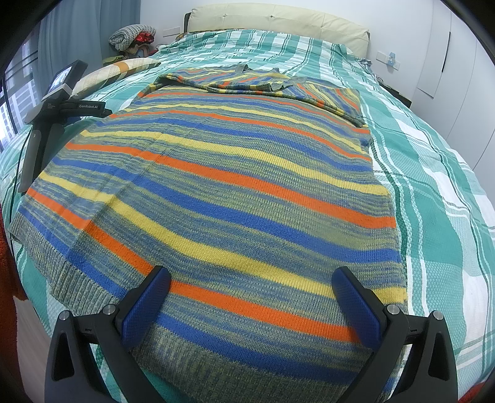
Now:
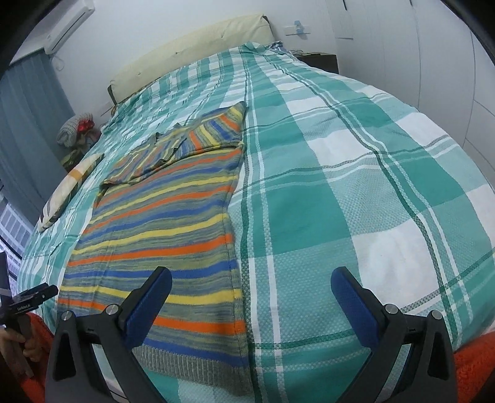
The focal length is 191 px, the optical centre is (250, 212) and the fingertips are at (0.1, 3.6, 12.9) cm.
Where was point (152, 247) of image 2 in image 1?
[266, 178]
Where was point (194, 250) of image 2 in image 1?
[346, 216]
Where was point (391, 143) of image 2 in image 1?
[473, 210]
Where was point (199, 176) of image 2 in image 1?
[327, 128]
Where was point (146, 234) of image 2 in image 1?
[251, 153]
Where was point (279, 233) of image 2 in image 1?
[428, 240]
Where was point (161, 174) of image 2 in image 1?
[265, 99]
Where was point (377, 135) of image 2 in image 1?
[464, 197]
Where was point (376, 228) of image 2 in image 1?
[469, 271]
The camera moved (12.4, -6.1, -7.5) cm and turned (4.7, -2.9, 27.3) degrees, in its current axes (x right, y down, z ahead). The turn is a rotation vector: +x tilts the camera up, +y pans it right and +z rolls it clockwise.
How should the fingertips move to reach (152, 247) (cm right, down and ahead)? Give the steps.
Match in image 1: (266, 178)
Lens distortion: too large to triangulate
Depth ≈ 20.4 cm
Right of the camera ≈ -11.6 cm
Down from the camera ≈ 4.2 cm
Offset = (right, down, depth) - fingertips = (-11.6, 4.2, 20.4) - (0.1, 3.6, 12.9) = (-11.7, 0.6, 7.5) cm
Between the fingers? no
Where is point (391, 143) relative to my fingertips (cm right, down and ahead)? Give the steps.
Match in image 1: (473, 210)
Lens distortion: too large to triangulate
Depth ≈ 19.7 cm
Right of the camera ≈ 19.5 cm
Down from the camera ≈ -9.5 cm
Offset = (right, down, depth) - fingertips = (19.5, -9.5, 19.7) - (0.1, 3.6, 12.9) = (19.4, -13.1, 6.8) cm
Between the fingers? no
